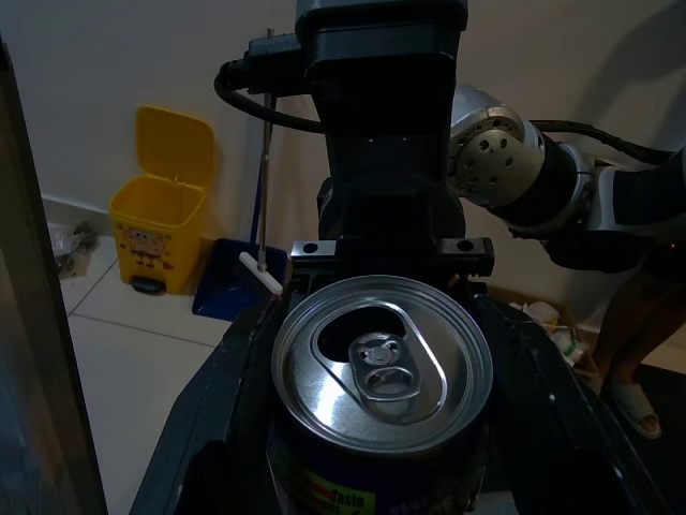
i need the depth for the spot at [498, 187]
Roughly 27.7 cm from the viewpoint.
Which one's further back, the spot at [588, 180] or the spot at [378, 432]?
The spot at [588, 180] is further away.
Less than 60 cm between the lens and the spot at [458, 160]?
yes
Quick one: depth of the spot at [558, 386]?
Close to 7.1 cm.
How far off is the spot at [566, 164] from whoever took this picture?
Depth: 28.9 cm.
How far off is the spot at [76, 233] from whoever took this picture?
It's 107.1 cm away.
